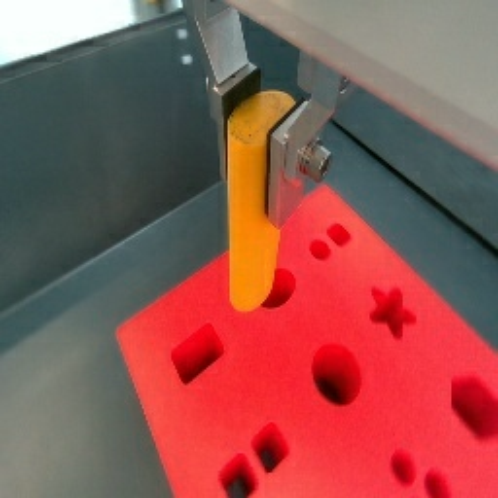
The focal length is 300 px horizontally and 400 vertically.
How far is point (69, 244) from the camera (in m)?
0.308
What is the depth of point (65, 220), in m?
0.298
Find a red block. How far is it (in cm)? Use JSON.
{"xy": [353, 378], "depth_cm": 22.6}
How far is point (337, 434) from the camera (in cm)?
19.6
